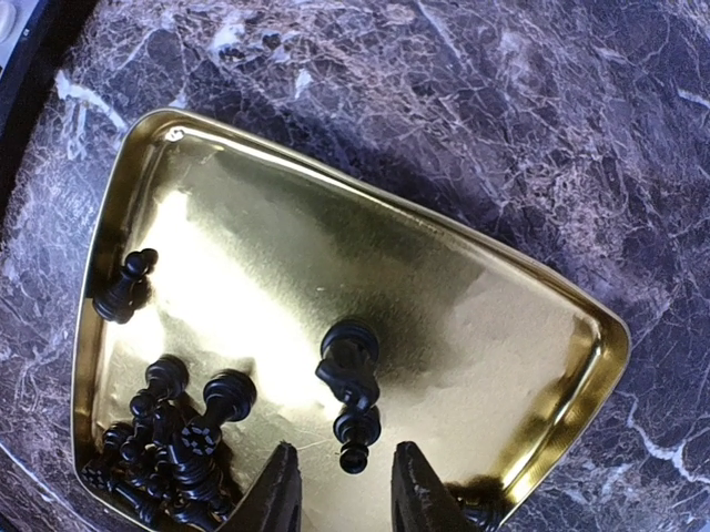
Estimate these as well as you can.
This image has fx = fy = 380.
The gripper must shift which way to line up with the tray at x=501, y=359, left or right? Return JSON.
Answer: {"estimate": "right"}
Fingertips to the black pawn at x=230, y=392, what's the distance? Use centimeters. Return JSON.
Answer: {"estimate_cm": 4.6}
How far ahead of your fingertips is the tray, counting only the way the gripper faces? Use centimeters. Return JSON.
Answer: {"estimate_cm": 2.9}
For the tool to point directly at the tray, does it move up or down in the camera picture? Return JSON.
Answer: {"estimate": "up"}
